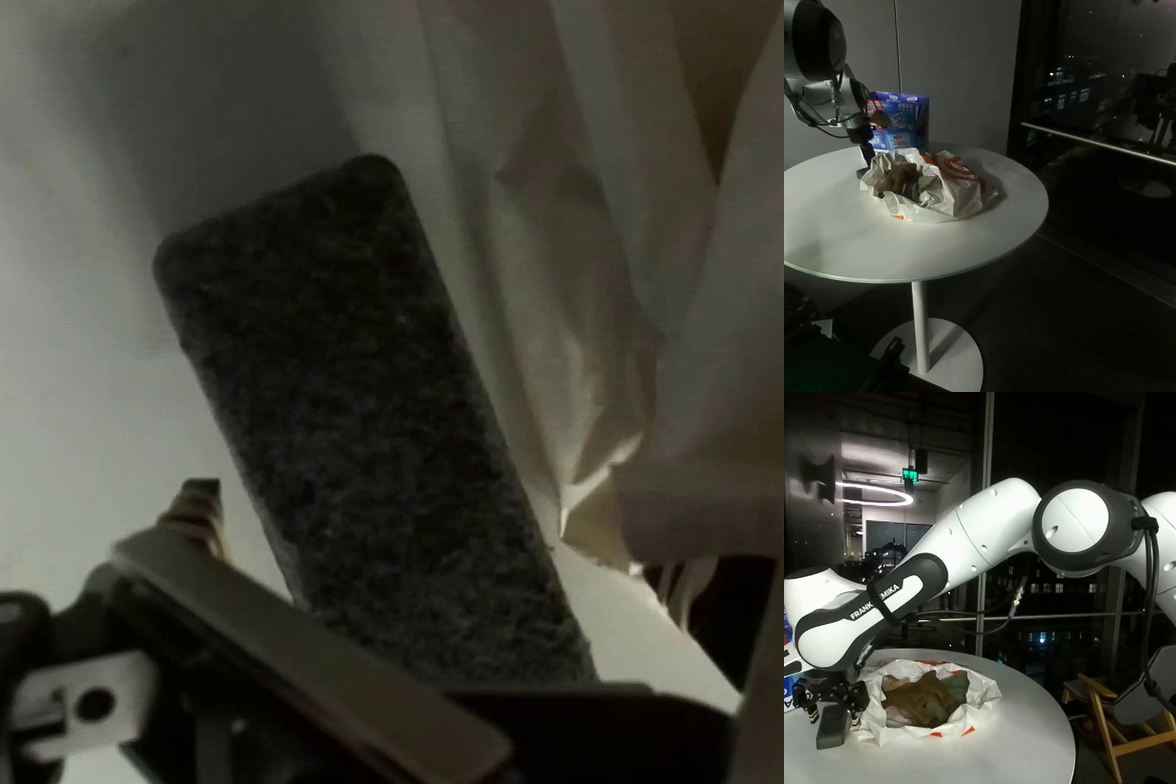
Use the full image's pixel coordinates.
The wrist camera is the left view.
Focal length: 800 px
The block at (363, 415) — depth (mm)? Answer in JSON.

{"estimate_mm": 156}

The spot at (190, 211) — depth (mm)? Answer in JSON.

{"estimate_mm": 177}

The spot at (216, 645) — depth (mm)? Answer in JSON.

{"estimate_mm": 91}

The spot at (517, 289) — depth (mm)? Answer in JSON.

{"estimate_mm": 184}

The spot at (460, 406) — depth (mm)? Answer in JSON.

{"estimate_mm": 158}

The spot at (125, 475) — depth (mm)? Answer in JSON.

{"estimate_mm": 181}

